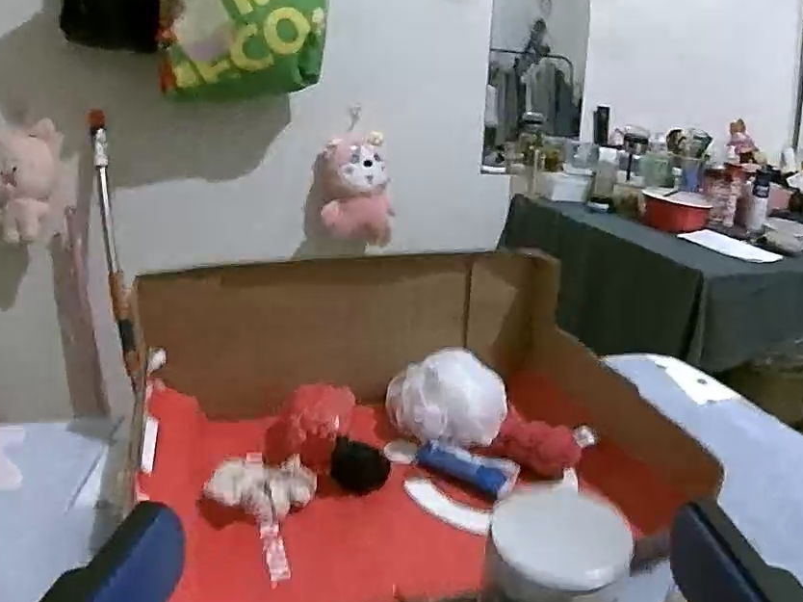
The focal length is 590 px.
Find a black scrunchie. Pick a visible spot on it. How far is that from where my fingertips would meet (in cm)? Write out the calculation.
Where the fingertips would meet: at (423, 490), depth ≈ 13.1 cm
Black scrunchie: at (357, 468), depth ≈ 39.2 cm
Ahead = object depth - fingertip depth = 39.2 - 13.1 = 26.1 cm
Right of the fingertips ≈ -4.5 cm
Down from the fingertips ≈ 5.5 cm
Distance = sqrt(ahead^2 + right^2 + down^2) = sqrt(26.1^2 + (-4.5)^2 + 5.5^2) = 27.1 cm
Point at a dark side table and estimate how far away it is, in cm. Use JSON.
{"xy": [713, 285], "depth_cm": 92.1}
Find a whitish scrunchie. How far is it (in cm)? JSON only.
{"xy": [261, 487], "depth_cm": 36.8}
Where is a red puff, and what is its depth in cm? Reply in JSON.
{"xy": [540, 444], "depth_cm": 43.1}
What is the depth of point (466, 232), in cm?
148.0
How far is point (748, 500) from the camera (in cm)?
41.1
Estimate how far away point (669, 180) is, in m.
1.464
